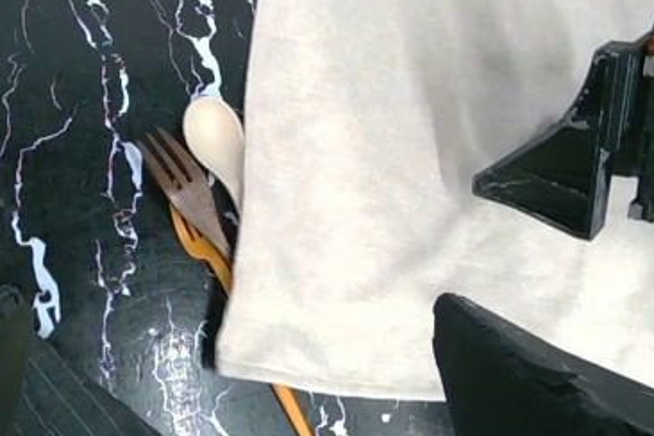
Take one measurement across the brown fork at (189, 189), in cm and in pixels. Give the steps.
Physical span ≈ 7.6 cm
Endpoints: (153, 137), (230, 248)
Span in pixels = √((230 − 153)² + (248 − 137)²) = 135 px
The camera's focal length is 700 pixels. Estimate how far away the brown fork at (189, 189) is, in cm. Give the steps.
Depth = focal length × physical span / span in pixels = 700 × 7.6 / 135 = 39.4 cm
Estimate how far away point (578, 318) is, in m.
0.47
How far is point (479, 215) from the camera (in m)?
0.45
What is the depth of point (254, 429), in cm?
39.0
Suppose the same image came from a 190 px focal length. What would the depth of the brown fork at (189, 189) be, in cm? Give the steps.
Depth = focal length × physical span / span in pixels = 190 × 7.6 / 135 = 10.7 cm
